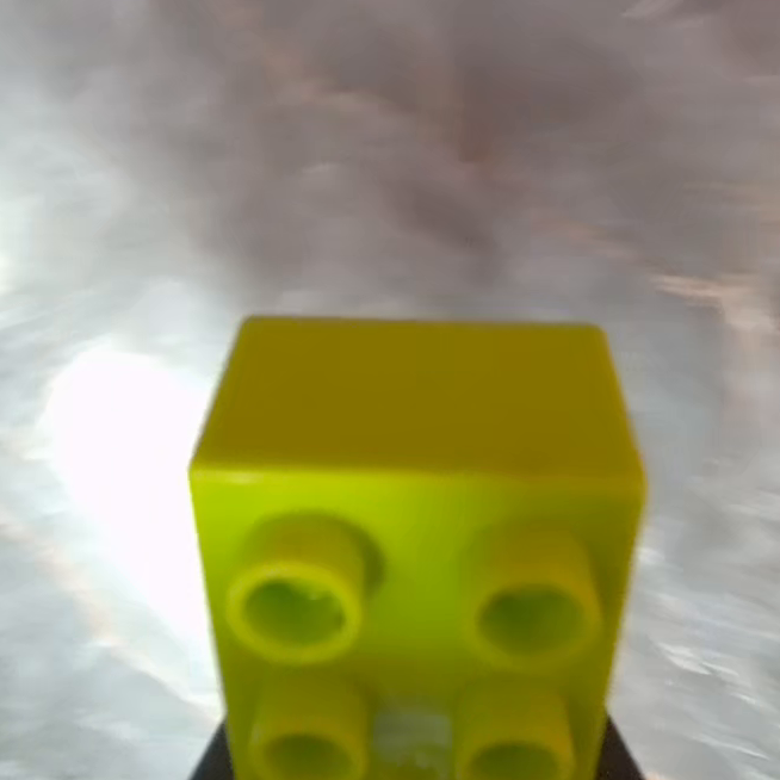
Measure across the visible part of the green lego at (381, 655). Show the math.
Actual size ≈ 3.2 cm
Edges: (217, 652), (611, 661)
Apparent size = √((611 - 217)² + (661 - 652)²) = 394 px
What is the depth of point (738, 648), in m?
0.174
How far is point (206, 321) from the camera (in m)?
0.137
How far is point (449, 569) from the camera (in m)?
0.060
